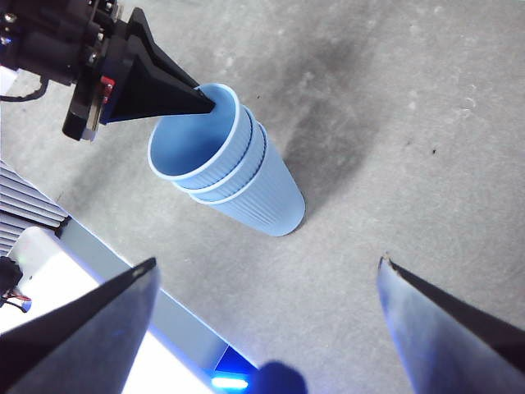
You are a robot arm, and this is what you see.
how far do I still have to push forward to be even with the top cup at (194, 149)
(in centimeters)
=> Still 17.4 centimeters.
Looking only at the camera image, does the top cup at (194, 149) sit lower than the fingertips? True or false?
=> False.
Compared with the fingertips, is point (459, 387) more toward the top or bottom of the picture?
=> Point (459, 387) is nearer the bottom of the picture than the fingertips.
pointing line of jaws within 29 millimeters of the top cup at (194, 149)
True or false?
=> false
